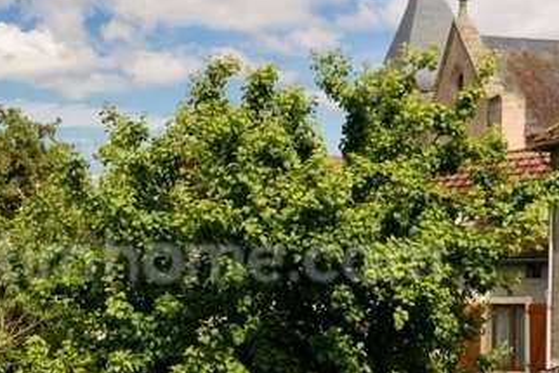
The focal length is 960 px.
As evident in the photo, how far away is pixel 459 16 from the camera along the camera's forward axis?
35.7 m

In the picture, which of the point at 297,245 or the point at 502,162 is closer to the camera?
the point at 297,245

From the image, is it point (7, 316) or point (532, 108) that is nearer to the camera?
point (7, 316)

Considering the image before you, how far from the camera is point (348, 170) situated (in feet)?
30.0

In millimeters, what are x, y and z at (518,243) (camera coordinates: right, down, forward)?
(2389, 583, 10053)

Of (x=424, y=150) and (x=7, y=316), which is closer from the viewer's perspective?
(x=424, y=150)

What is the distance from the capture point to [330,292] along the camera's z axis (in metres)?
8.92

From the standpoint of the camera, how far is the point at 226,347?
28.6 feet

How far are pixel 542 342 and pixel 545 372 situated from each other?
2793 millimetres

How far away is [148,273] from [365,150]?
2609mm

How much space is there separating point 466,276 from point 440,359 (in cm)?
113

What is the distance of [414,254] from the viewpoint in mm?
8938

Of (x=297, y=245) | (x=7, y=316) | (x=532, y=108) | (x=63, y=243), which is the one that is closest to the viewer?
(x=297, y=245)

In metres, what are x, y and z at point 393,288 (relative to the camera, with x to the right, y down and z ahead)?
(1.01, 0.92, 8.80)

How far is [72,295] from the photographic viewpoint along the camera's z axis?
31.8ft

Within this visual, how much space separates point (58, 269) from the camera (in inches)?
381

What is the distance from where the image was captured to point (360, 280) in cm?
869

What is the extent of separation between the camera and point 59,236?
34.5 feet

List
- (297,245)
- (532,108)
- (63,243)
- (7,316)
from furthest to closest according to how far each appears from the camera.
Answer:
(532,108)
(7,316)
(63,243)
(297,245)

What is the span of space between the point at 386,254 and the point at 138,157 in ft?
9.03

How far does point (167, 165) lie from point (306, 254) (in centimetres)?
205

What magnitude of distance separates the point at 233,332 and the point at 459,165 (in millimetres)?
3295

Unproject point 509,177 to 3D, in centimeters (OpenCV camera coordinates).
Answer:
(239, -9, 1045)
